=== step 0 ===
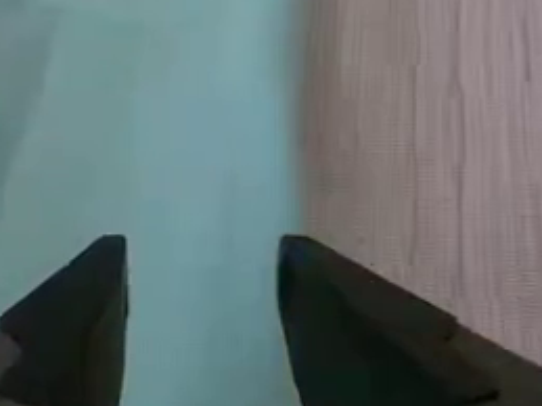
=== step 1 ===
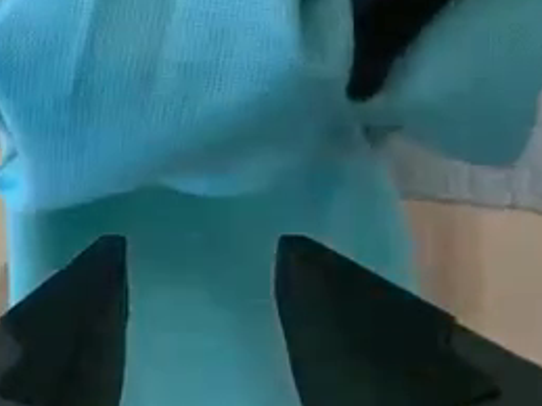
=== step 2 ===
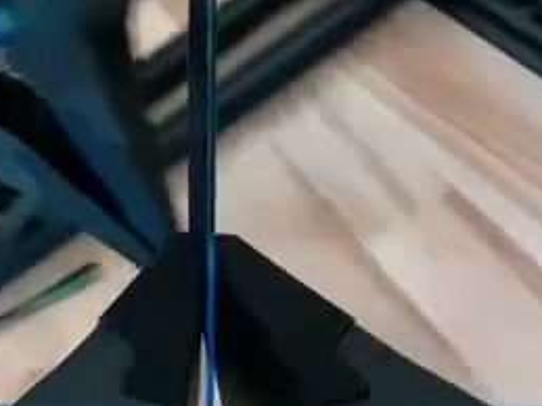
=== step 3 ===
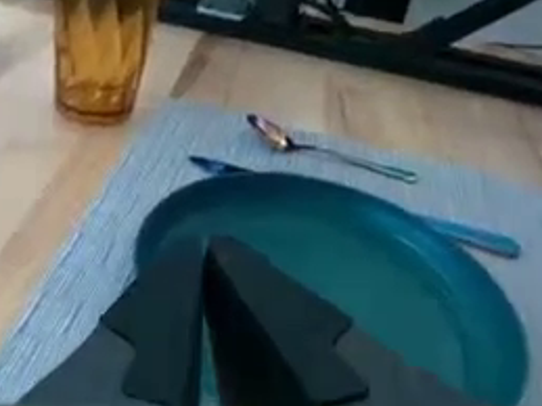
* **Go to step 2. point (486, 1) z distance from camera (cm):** 37.1
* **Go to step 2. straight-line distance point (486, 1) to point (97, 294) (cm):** 25.8
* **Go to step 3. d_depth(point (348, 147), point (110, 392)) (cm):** 54.1
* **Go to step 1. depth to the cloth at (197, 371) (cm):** 18.7
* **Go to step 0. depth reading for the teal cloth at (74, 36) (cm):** 18.0
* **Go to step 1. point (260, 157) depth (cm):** 11.9
